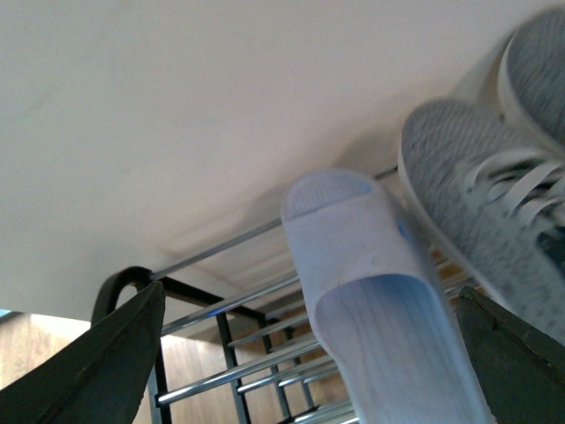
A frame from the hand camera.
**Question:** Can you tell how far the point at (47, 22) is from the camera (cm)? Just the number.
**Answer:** 16.9

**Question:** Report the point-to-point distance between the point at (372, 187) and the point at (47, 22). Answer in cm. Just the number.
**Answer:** 22.5

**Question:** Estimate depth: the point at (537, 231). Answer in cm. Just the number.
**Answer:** 17.8

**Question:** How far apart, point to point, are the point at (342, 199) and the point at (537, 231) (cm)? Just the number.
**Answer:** 12.4

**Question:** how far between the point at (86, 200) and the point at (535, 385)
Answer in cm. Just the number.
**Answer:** 29.3

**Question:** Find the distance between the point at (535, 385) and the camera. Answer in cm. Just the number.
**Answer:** 7.3

